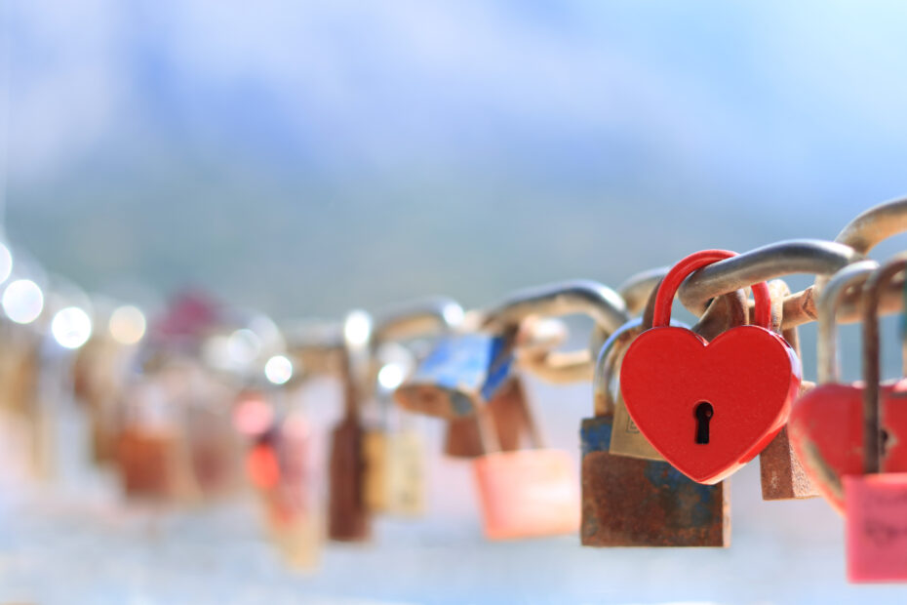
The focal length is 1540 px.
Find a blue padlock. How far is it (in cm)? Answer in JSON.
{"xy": [458, 376], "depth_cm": 52.6}
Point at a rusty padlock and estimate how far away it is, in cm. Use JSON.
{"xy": [641, 481], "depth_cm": 44.9}
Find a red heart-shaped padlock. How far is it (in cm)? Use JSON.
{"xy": [708, 384], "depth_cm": 40.4}
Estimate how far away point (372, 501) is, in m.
0.68
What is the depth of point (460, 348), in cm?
54.0
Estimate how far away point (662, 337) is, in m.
0.41
